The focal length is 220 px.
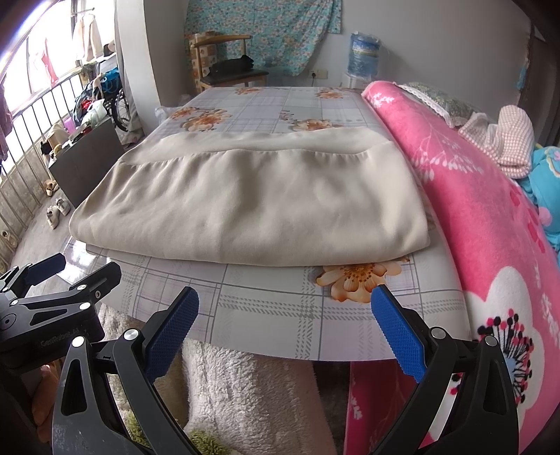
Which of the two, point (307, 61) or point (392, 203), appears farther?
point (307, 61)

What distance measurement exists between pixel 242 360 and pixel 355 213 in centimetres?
18.3

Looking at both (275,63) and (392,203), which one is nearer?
(392,203)

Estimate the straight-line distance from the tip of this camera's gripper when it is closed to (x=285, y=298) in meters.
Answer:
0.072

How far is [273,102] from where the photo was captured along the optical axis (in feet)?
1.715

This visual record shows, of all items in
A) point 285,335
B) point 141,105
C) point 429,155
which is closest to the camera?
point 285,335

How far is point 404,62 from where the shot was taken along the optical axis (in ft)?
4.229

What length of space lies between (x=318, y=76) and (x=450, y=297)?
6.637ft

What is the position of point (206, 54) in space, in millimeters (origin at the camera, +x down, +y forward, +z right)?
(-1422, 1216, -649)

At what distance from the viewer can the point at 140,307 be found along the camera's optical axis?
18.3 cm

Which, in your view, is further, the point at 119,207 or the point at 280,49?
the point at 280,49

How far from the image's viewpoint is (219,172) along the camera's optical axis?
24.5 cm

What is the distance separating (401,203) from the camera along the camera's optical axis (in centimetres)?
21.5

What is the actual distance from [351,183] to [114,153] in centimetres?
156.6

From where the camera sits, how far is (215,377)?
15.4cm

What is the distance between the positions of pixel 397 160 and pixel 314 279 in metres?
0.190

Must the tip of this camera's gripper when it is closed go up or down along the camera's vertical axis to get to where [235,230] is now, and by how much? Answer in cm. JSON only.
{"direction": "up", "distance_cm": 3.6}

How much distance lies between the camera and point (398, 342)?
73 mm

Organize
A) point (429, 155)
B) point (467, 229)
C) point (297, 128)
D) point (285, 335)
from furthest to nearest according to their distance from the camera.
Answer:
point (297, 128) → point (429, 155) → point (467, 229) → point (285, 335)

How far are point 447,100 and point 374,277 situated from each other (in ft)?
2.195

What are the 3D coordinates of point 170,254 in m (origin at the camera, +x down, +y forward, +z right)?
(0.027, 0.205, -0.124)

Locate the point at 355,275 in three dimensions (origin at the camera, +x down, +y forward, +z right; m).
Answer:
(0.047, 0.209, 0.071)

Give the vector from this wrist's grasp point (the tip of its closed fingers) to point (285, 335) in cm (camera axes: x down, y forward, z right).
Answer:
(5.8, 4.6, -0.2)

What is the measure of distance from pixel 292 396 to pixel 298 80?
81.72 inches

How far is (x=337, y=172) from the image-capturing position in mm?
264

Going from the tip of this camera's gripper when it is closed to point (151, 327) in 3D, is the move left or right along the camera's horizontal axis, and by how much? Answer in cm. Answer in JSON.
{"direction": "left", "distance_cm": 5.6}

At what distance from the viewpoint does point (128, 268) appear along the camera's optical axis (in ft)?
0.683
